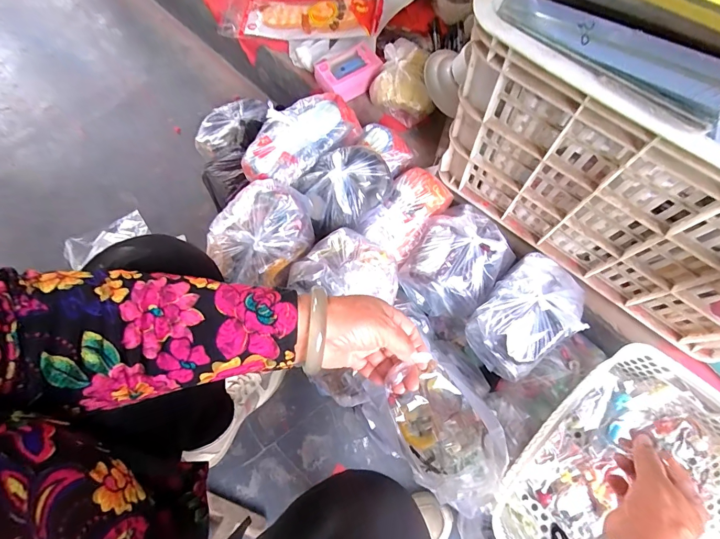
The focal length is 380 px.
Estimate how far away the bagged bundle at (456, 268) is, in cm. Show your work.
Edge pixels: (491, 220), (421, 309)
Real span: about 17.2 cm
Span in pixels = sqrt((491 - 421)^2 + (309 - 220)^2) = 113 px
Depth = focal length * real span / span in pixels = 380 * 17.2 / 113 = 57.8 cm
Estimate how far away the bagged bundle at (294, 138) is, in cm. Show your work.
Edge pixels: (245, 176), (351, 108)
Real span: about 19.6 cm
Span in pixels = sqrt((351 - 245)^2 + (176 - 108)^2) = 126 px
Depth = focal length * real span / span in pixels = 380 * 19.6 / 126 = 59.1 cm
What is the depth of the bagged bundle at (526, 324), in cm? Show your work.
Edge pixels: (476, 356), (574, 278)
Real span: about 17.6 cm
Span in pixels = sqrt((574 - 476)^2 + (356 - 278)^2) = 125 px
Depth = focal length * real span / span in pixels = 380 * 17.6 / 125 = 53.5 cm
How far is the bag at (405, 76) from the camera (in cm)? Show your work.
Edge pixels: (406, 38), (406, 126)
Real span: about 15.5 cm
Span in pixels = 126 - 38 = 88 px
Depth = focal length * real span / span in pixels = 380 * 15.5 / 88 = 66.9 cm
